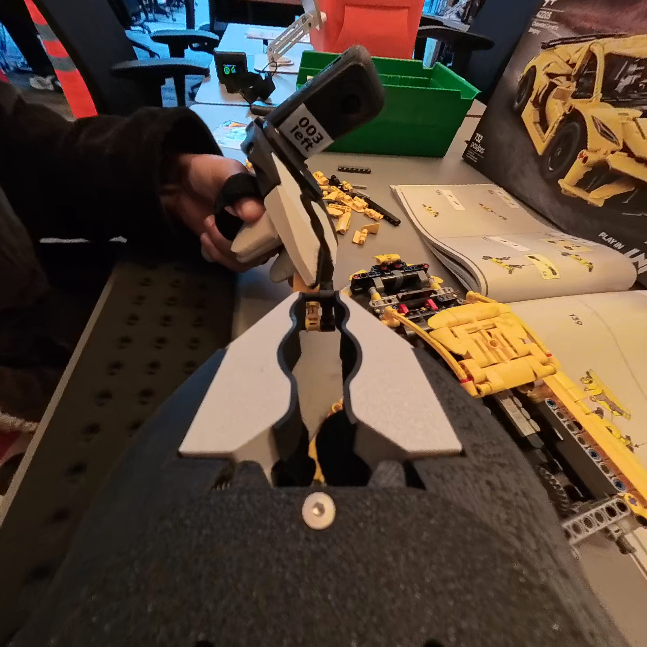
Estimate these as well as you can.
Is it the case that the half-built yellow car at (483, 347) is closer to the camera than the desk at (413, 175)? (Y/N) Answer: Y.
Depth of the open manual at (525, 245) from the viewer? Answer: 32.0 centimetres.
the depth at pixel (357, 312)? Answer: 11.5 centimetres.
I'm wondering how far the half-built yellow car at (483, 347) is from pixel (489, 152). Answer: 46.6 centimetres.
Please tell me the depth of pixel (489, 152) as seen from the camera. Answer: 46.8 centimetres.
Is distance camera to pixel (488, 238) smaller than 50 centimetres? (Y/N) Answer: Y.
